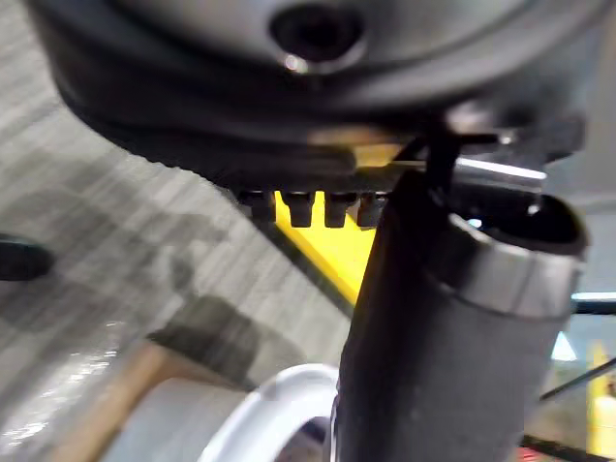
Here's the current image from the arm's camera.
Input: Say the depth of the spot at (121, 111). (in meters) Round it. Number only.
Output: 0.05
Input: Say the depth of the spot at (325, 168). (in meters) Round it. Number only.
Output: 0.07
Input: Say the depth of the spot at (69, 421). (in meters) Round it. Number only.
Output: 0.49
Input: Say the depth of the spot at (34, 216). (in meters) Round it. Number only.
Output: 0.56
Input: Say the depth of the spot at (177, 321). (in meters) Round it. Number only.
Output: 0.66
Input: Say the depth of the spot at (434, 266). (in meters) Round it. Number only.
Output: 0.04
